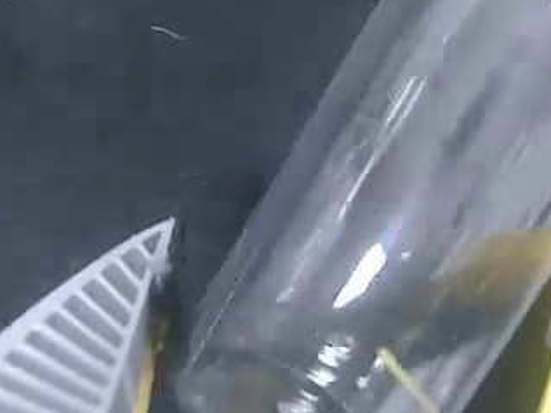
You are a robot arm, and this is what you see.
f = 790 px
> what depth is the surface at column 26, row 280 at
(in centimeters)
Its depth is about 14 centimeters.
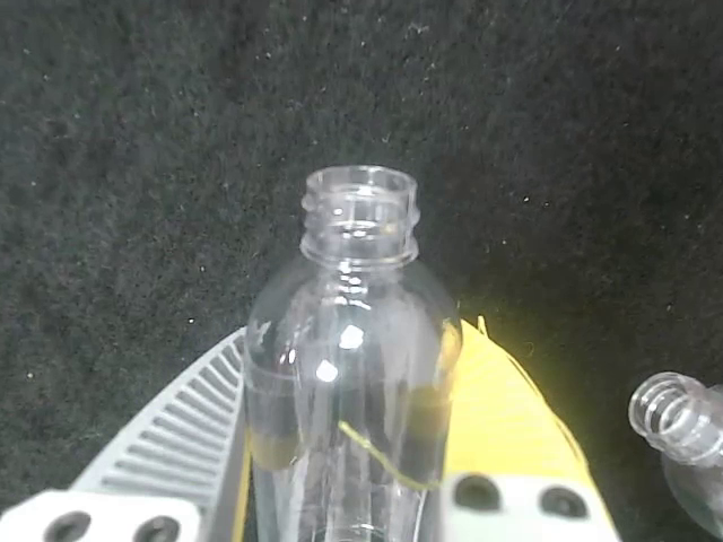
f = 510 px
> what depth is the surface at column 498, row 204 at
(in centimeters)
Its depth is about 14 centimeters.
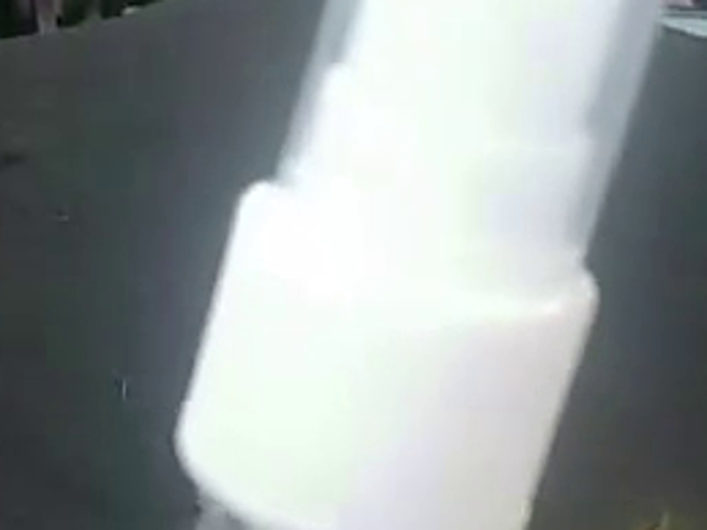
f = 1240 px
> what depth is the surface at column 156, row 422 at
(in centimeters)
Its depth is about 26 centimeters.
